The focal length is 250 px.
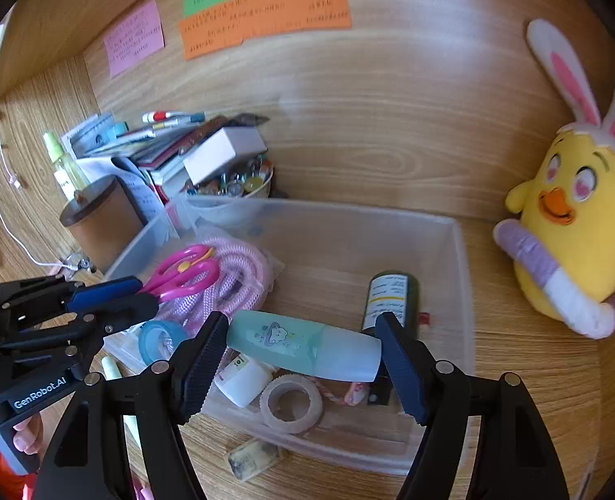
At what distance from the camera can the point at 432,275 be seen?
0.194m

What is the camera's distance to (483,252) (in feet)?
0.753

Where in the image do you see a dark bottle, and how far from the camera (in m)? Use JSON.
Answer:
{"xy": [391, 301], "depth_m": 0.158}

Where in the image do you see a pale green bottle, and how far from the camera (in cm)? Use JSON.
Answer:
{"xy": [305, 344], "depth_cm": 10.3}

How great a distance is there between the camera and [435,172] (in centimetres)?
25.2

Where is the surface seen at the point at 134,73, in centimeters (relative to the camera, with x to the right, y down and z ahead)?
(-26.5, -27.6, 24.9)

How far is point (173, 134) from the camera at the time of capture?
0.237 meters

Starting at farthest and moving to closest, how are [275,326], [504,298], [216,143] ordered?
[216,143] > [504,298] > [275,326]

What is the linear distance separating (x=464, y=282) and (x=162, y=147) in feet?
1.023

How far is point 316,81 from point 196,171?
0.165 m

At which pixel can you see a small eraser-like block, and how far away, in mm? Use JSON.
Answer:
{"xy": [252, 459], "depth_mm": 119}

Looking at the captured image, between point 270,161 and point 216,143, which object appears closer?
point 216,143

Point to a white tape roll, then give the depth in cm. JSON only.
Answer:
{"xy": [291, 403], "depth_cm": 15.3}

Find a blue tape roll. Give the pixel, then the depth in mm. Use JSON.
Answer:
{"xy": [160, 342], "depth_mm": 156}

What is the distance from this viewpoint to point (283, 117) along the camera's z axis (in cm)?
26.4

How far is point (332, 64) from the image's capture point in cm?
20.6

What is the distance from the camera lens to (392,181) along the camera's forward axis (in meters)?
0.279

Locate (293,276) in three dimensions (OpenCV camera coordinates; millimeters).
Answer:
(-14, 25, 240)

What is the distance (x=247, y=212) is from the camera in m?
0.218

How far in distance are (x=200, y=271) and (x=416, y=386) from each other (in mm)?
146

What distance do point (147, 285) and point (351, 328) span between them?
15.7 cm

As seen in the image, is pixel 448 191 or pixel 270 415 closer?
pixel 270 415
